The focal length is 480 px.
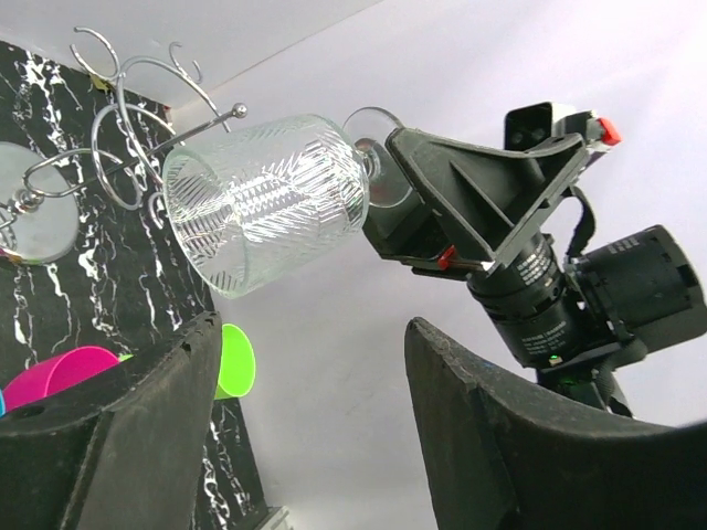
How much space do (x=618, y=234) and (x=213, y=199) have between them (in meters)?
0.564

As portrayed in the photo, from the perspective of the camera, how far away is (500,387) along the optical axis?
3.58 inches

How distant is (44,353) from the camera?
49.7cm

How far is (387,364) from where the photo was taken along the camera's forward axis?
2.411 feet

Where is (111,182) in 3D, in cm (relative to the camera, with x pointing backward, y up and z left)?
(-65.9, 11.8, 34.7)

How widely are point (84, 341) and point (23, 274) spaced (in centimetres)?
10.4

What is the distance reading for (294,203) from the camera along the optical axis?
197 millimetres

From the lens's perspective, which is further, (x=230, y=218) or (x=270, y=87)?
(x=270, y=87)

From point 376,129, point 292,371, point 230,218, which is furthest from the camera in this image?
point 292,371

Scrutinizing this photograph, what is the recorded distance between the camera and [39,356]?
489 millimetres

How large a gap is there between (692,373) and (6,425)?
693 mm

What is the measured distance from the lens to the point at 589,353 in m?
0.324

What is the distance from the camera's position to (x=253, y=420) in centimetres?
81.2

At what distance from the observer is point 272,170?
0.636 feet

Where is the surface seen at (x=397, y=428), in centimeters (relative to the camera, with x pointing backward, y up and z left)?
(-73.3, -25.0, -6.6)

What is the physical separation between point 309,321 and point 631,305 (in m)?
0.536

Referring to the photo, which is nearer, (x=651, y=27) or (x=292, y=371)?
(x=651, y=27)

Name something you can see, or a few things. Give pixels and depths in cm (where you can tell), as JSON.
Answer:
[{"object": "rack", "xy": [8, 204], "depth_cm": 48.5}, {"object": "wine glass", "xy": [262, 199]}]
